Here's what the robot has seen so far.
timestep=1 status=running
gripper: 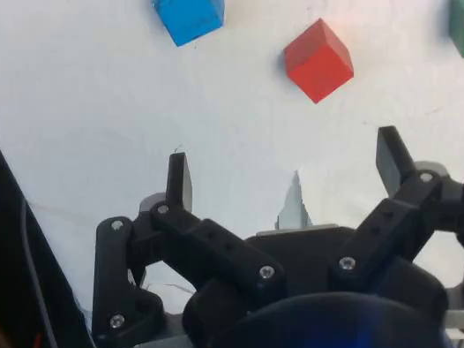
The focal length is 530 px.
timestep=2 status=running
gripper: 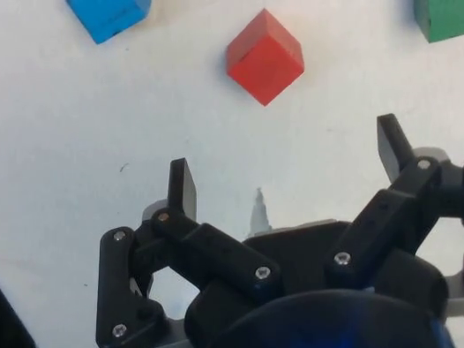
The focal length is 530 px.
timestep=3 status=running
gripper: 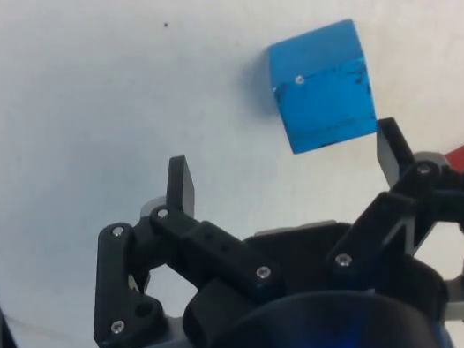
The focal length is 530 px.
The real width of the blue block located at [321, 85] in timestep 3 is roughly 4.9 cm.
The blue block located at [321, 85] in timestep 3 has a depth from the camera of 28.9 cm.
